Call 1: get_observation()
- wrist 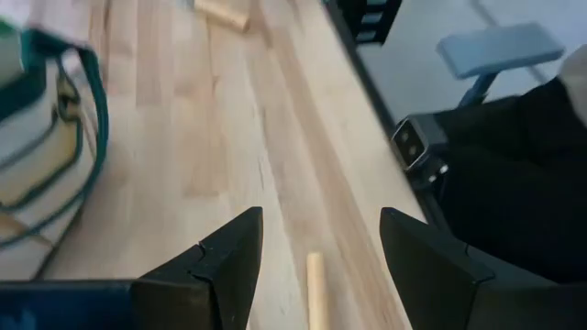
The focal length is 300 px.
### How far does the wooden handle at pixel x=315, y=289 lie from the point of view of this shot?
Approximately 0.243 m

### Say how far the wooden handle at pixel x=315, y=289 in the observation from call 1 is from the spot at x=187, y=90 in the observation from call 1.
Approximately 0.263 m

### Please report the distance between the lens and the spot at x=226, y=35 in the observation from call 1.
Approximately 0.407 m

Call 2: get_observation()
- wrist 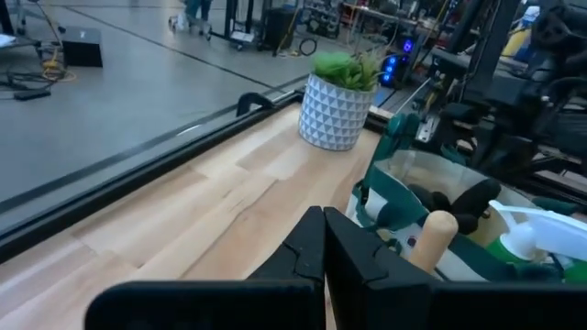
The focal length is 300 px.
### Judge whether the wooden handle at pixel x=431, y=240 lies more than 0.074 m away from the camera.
Yes

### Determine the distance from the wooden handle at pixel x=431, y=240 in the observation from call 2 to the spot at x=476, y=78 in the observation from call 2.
Approximately 0.536 m

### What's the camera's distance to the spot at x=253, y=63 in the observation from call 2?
Approximately 3.689 m

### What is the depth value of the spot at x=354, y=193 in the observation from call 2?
Approximately 0.315 m

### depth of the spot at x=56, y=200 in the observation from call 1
Approximately 0.229 m

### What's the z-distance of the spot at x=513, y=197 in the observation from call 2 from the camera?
Approximately 0.277 m

